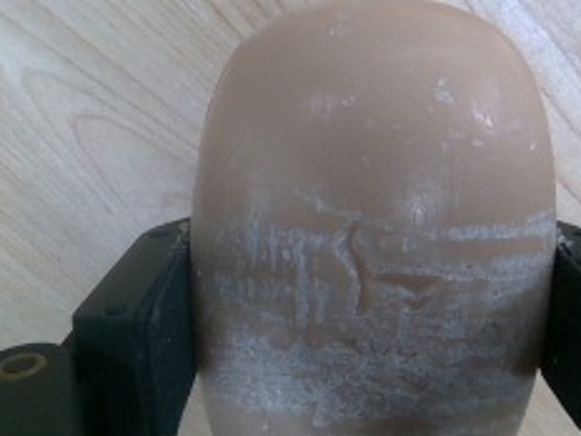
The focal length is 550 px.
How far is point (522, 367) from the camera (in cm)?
8.4
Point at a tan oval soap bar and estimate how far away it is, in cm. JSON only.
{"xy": [371, 234], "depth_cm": 7.1}
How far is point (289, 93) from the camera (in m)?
0.070
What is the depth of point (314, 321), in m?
0.075
